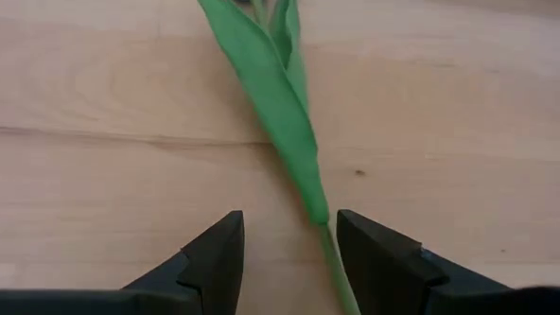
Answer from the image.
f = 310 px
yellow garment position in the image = Not visible
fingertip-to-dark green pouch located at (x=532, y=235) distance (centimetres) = Not visible
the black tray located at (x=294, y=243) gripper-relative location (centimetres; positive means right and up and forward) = No black tray in view
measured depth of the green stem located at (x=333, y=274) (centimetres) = 12
